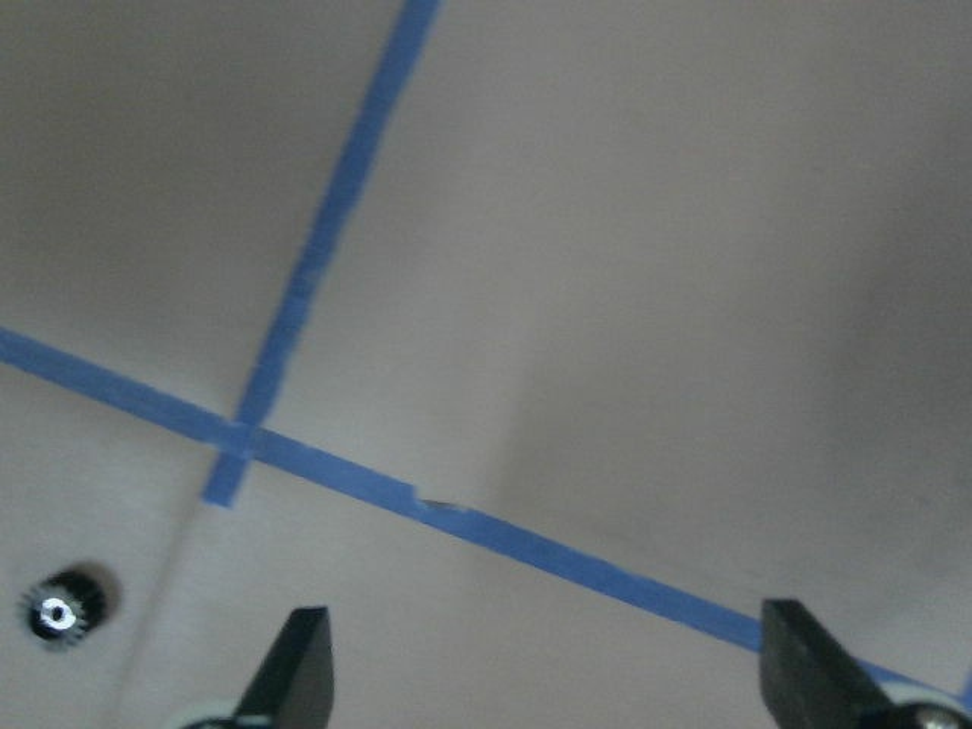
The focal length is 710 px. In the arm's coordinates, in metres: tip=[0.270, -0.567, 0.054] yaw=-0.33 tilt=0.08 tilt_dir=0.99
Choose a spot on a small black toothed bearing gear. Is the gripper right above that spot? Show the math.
Small black toothed bearing gear: pixel (63, 608)
Spot straight below the gripper: (525, 546)
Gap right in the image: about -0.142 m
Gap up in the image: about -0.016 m
Image right, in the arm's axes = (cos(yaw), sin(yaw)) = (cos(-0.33), sin(-0.33)) = (0.946, -0.324)
Image up, in the arm's axes = (-sin(yaw), cos(yaw)) = (0.324, 0.946)
Move = gap right * image right + gap up * image up = -0.142 * (0.946, -0.324) + (-0.016) * (0.324, 0.946) = (-0.140, 0.031) m
Goal = tip + move = (0.270, -0.567) + (-0.140, 0.031) = (0.130, -0.536) m
Distance to move = sqrt((-0.140)^2 + 0.031^2) = 0.143 m
Lined up (within 0.02 m)? 0.143 >= 0.02, so no
